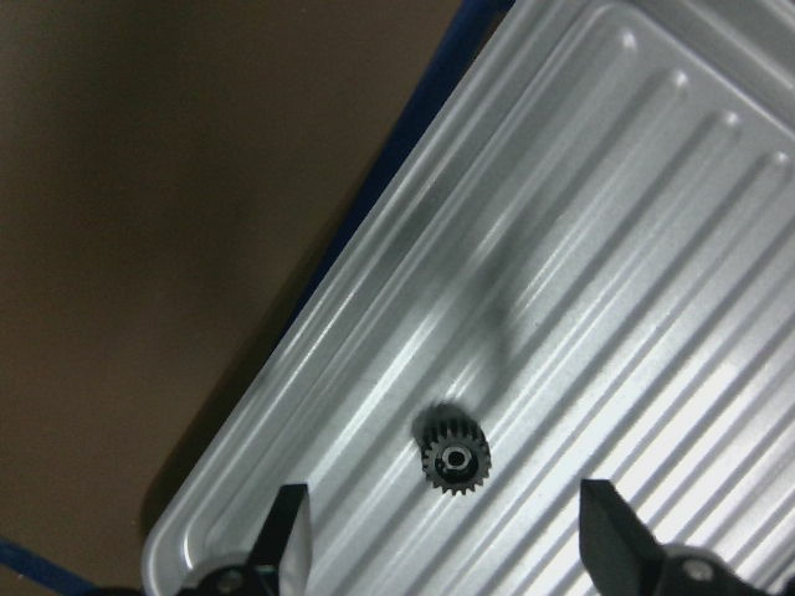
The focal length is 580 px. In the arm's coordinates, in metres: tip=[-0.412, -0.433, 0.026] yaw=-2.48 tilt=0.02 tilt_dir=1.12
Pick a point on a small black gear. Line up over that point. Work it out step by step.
Small black gear: pixel (456, 456)
Going straight down, the gripper lands at: (439, 478)
Gap right in the picture ≈ 0.006 m
Gap up in the picture ≈ 0.006 m
Picture right, in the arm's axes = (cos(yaw), sin(yaw)) = (cos(-2.48), sin(-2.48)) = (-0.789, -0.614)
Picture up, in the arm's axes = (-sin(yaw), cos(yaw)) = (0.614, -0.789)
Move = gap right × picture right + gap up × picture up = 0.006 × (-0.789, -0.614) + 0.006 × (0.614, -0.789) = (-0.001, -0.008) m
Target = tip + move = (-0.412, -0.433) + (-0.001, -0.008) = (-0.413, -0.441) m
Distance to move = √((-0.001)² + (-0.008)²) = 0.008 m
Lined up before moving (within 0.02 m)? 0.008 < 0.02, so yes
